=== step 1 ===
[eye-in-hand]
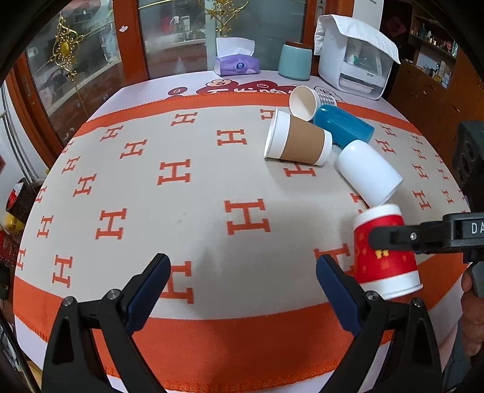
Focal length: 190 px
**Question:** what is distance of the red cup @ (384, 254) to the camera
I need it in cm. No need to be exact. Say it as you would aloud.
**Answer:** eleven centimetres

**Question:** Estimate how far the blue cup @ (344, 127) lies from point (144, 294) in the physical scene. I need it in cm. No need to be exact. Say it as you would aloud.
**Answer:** thirty-three centimetres

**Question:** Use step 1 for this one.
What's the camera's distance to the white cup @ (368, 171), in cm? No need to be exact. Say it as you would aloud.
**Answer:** twenty centimetres

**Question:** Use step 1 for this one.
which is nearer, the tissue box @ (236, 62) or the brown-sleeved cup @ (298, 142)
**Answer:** the brown-sleeved cup

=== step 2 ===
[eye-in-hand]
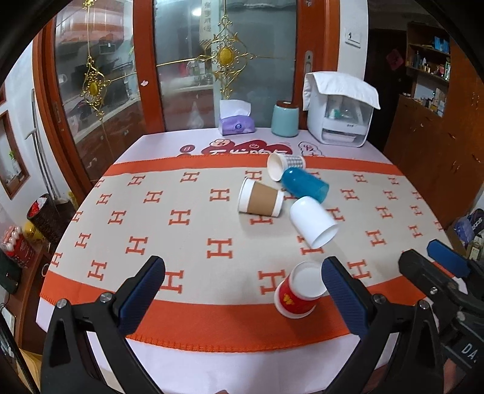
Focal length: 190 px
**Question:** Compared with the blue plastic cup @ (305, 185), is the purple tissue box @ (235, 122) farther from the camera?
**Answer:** yes

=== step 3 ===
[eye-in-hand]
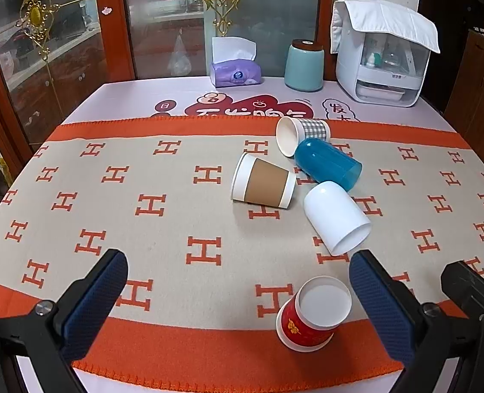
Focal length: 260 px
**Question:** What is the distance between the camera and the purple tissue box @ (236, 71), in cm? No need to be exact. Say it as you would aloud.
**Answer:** sixty-seven centimetres

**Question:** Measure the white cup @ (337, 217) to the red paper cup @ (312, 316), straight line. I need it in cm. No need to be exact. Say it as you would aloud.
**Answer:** fourteen centimetres

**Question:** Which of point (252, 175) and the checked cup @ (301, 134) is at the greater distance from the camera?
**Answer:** the checked cup @ (301, 134)

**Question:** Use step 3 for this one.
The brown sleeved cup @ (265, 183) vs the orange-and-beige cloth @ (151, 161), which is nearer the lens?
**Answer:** the brown sleeved cup

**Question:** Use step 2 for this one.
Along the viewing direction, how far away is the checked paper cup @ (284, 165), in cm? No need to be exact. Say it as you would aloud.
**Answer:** forty-four centimetres

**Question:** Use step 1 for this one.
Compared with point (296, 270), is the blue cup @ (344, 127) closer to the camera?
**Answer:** no

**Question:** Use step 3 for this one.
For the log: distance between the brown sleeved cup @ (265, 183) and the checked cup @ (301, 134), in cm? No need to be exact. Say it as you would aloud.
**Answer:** fourteen centimetres

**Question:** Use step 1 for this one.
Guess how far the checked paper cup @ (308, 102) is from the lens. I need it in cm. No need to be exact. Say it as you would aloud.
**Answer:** twenty-nine centimetres

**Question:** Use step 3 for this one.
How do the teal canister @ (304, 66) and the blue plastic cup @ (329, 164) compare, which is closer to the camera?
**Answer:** the blue plastic cup

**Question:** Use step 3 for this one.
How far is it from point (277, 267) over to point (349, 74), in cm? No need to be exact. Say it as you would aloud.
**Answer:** fifty-eight centimetres

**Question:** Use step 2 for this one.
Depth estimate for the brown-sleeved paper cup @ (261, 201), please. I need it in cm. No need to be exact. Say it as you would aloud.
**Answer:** thirty-six centimetres

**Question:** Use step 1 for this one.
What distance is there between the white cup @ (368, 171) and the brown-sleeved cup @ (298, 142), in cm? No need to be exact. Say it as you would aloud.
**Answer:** ten centimetres

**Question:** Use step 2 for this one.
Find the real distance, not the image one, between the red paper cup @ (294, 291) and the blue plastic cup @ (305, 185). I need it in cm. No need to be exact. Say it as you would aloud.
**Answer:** twenty-five centimetres

